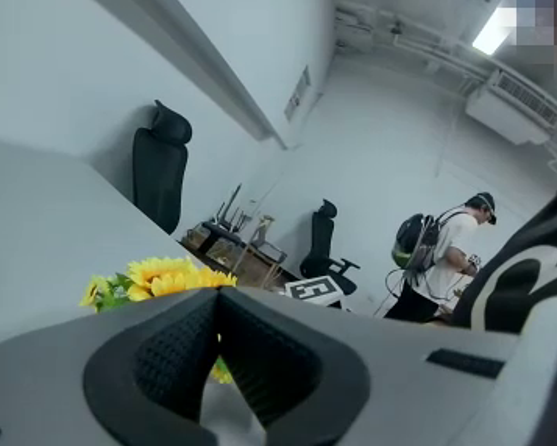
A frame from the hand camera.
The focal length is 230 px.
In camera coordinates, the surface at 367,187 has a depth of 2.8 m.
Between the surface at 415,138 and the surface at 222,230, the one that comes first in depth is the surface at 222,230.
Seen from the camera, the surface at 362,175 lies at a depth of 2.8 m.
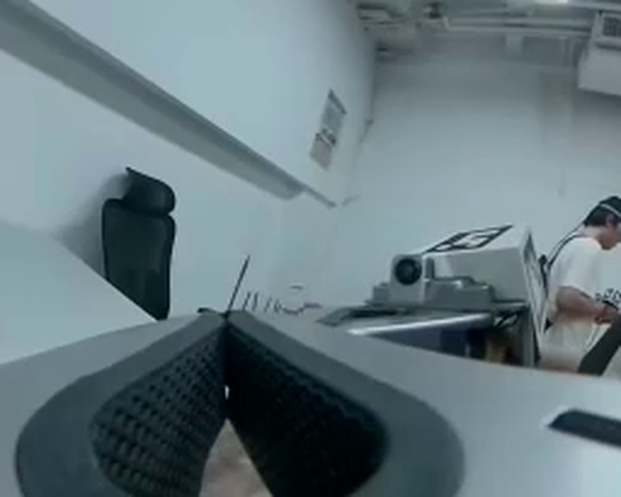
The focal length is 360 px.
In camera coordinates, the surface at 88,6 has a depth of 0.8 m.
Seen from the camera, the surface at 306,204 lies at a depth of 3.0 m.
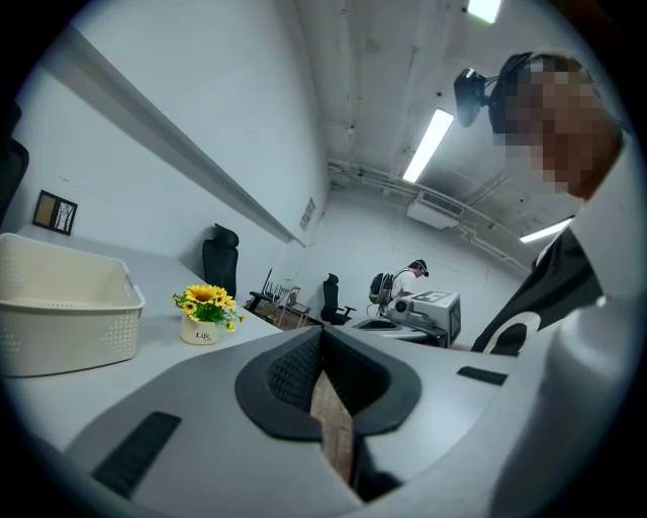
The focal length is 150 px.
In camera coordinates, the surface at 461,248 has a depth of 2.7 m.
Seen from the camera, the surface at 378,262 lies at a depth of 3.0 m.
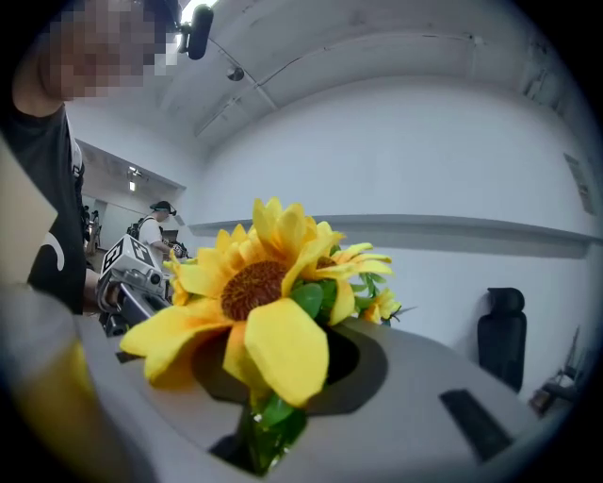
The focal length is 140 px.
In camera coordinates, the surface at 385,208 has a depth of 0.7 m.
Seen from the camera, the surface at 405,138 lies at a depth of 0.7 m.
